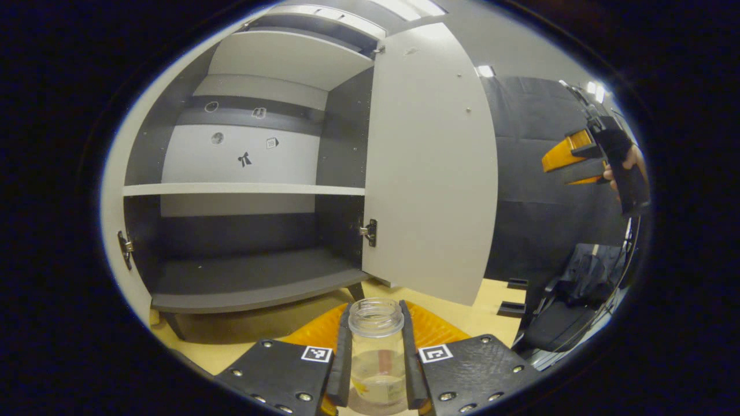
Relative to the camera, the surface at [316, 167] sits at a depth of 0.62m.
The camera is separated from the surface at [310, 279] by 0.35m.
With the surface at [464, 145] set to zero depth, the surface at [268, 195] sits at 0.25m.
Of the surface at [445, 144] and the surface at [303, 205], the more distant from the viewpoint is the surface at [303, 205].
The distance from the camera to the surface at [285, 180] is 0.54m.
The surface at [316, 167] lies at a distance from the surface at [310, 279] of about 0.44m.
